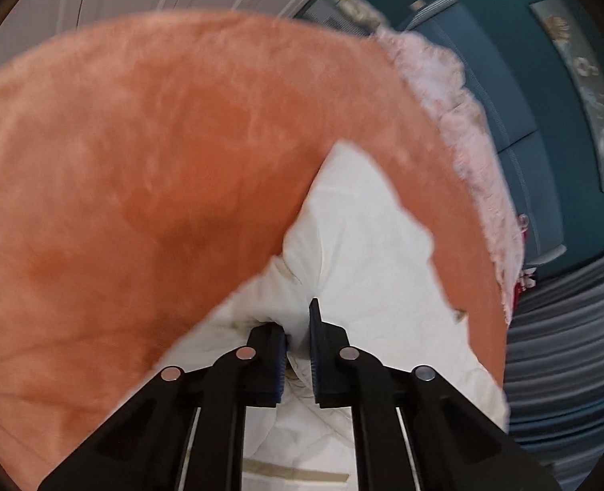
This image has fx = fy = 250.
Judging from the image, how far is pixel (96, 297) from pixel (126, 387), in meters? Just the number. Answer: 0.054
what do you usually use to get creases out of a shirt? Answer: A clothes iron or steamer
Please determine how far apart the bed @ (138, 182) and pixel (438, 255) are. Measure in meters. Just the number. Answer: 0.470
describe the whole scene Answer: A black two-jaw gripper is pinching a piece of white fabric that lies on a soft, orange plush surface. A pale pink, ruffled-looking textile runs along the far edge. Behind it are a teal wall and blue-grey draped fabric on the right.
What's the as-the-crow-flies distance from pixel (391, 43) to the point @ (458, 114), in meters? Just the number. Answer: 0.438
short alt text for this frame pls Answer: Gripper holding white fabric over an orange surface
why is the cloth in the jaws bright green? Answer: It isn't green; the cloth in the jaws is white.
Find the distance between pixel (96, 297) and the camera. Measure in meters. Just the number. Answer: 0.100
